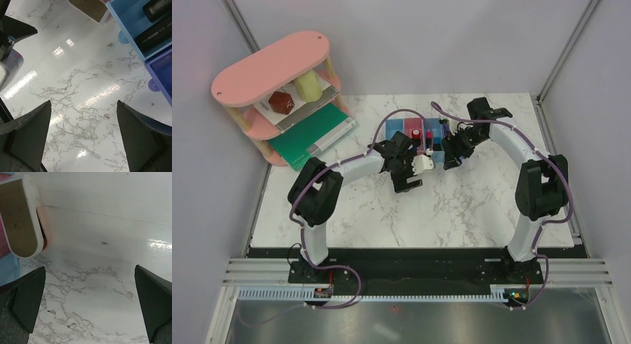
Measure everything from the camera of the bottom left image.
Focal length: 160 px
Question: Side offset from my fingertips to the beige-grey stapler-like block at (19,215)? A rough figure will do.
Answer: Left 5 centimetres

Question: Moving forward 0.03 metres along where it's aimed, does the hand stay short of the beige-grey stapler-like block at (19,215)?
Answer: No

